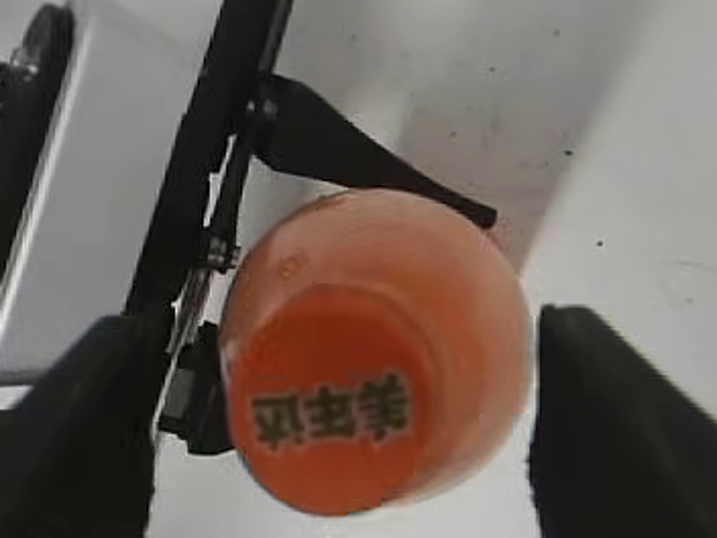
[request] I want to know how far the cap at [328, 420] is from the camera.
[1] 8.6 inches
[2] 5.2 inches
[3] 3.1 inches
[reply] [2] 5.2 inches
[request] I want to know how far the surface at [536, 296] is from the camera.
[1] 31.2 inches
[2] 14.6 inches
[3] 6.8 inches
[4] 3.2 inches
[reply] [2] 14.6 inches
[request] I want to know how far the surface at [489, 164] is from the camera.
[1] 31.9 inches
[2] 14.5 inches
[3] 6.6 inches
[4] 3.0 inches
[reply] [2] 14.5 inches
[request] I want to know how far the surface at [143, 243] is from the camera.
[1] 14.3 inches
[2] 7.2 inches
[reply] [2] 7.2 inches
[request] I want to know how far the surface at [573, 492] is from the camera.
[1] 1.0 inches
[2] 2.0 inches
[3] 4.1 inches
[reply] [3] 4.1 inches
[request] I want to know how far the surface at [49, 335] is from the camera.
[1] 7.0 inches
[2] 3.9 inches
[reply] [1] 7.0 inches
